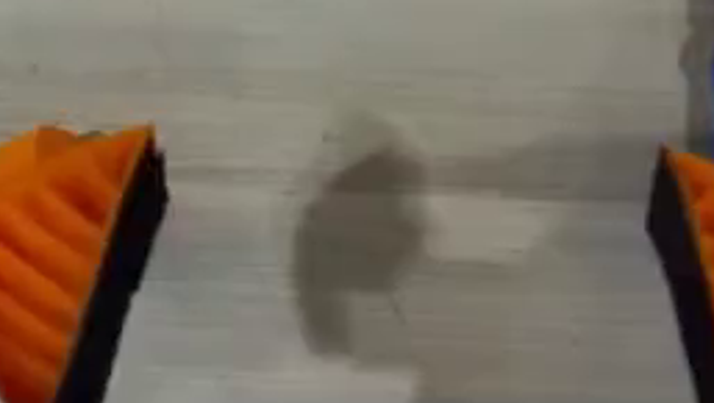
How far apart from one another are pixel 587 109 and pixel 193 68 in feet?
0.530

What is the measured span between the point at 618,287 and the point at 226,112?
17.2 centimetres

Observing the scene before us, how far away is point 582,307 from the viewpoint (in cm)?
40.6

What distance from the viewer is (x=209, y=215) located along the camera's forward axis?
415 millimetres

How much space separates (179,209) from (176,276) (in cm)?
2.7

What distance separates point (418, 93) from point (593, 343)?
12.0 cm

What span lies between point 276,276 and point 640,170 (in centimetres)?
15.1

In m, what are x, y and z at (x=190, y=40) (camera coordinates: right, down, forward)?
(-0.069, -0.067, 0.417)

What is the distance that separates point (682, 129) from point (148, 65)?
0.218m

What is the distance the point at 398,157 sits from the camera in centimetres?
41.1

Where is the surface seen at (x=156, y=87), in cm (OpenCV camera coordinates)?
(-8.2, -4.7, 41.7)

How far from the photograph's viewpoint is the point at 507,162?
0.408 meters

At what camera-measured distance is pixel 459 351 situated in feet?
1.342

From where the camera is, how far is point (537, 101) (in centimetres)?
40.8

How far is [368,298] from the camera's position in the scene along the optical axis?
41.1cm

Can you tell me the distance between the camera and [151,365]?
416 millimetres

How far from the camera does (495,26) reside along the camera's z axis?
0.409 meters

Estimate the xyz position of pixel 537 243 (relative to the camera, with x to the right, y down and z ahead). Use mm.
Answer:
(72, 16, 407)
